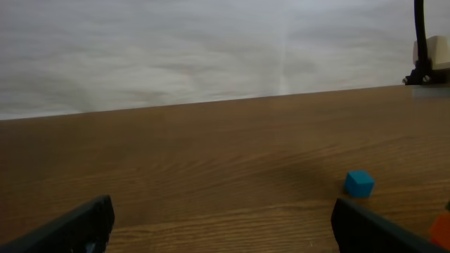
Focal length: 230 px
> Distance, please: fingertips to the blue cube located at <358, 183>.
291 millimetres, roughly.
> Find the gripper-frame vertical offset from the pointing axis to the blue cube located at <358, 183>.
Shift 135 millimetres down.
